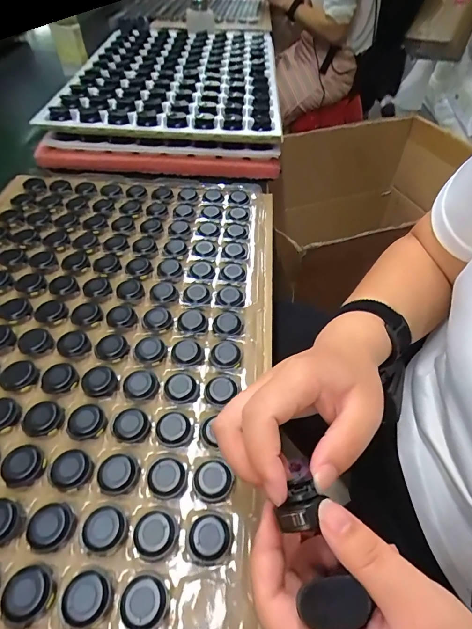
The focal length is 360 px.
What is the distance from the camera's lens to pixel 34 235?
1.438ft

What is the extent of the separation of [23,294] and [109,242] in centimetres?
11.2

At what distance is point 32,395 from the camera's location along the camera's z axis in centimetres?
30.9

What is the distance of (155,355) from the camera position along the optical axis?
0.338 metres

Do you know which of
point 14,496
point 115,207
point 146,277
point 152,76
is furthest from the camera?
point 152,76

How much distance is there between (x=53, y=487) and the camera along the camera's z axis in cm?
26.3

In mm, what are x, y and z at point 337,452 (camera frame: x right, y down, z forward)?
(54, 73, 189)

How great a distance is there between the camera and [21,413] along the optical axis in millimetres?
297

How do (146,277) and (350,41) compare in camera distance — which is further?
(350,41)

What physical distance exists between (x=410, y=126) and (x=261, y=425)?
1029 millimetres

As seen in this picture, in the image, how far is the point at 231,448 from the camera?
0.635ft

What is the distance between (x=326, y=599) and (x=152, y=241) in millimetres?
387

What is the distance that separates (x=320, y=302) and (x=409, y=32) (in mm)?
1765

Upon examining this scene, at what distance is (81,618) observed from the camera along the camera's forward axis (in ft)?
0.708

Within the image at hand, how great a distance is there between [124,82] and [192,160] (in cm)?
20.0

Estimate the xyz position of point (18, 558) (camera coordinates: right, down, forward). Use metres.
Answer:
(-0.142, 0.159, 0.234)

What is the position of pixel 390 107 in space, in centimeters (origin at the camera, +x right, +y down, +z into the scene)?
(79.7, -106.8, 185.5)

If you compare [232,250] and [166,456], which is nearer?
[166,456]

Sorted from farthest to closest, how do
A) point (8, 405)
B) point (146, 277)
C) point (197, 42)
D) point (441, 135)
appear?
1. point (441, 135)
2. point (197, 42)
3. point (146, 277)
4. point (8, 405)

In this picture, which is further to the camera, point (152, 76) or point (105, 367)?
point (152, 76)

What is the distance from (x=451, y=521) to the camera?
29.9 centimetres

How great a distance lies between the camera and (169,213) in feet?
1.586

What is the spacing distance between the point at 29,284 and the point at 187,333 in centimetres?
18.3
